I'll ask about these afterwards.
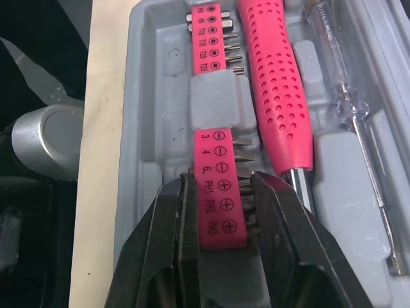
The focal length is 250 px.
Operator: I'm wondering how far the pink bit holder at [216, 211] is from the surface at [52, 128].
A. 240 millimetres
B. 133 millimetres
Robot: A. 240 millimetres
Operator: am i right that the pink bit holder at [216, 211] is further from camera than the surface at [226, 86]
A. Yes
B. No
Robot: B. No
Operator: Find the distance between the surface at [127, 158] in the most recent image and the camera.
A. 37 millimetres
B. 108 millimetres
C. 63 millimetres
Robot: B. 108 millimetres
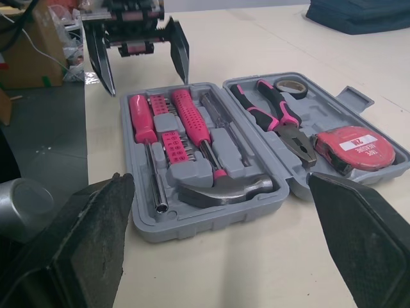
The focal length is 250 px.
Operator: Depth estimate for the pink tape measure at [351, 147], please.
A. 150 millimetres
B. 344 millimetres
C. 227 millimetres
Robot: C. 227 millimetres
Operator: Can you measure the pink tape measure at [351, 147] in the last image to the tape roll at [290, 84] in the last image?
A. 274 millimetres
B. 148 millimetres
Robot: B. 148 millimetres
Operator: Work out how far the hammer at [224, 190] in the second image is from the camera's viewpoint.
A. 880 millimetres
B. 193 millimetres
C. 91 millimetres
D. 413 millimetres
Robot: B. 193 millimetres
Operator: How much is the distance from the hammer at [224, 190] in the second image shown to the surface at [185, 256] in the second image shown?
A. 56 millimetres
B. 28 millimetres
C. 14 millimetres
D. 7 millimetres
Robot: A. 56 millimetres
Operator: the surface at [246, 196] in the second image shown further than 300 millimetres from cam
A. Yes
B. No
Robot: B. No
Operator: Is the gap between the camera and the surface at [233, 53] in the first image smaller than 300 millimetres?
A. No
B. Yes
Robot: B. Yes
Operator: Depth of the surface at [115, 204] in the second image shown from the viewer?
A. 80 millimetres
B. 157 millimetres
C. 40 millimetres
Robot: A. 80 millimetres
